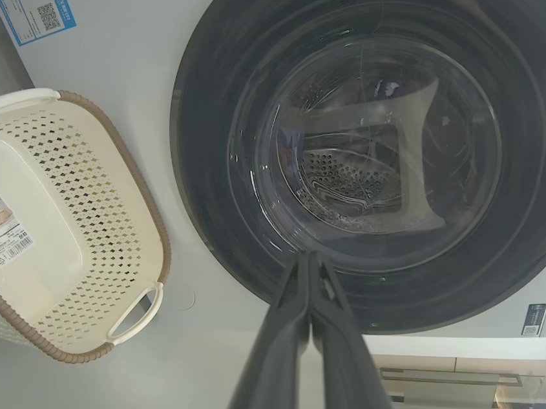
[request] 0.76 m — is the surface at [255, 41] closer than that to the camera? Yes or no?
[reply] Yes
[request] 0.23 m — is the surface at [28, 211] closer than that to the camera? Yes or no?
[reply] No
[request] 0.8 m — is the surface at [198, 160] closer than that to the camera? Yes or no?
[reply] Yes
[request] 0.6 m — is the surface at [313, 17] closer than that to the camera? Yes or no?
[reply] Yes
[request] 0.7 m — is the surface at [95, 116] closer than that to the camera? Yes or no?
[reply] Yes
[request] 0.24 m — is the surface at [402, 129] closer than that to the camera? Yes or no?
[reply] No
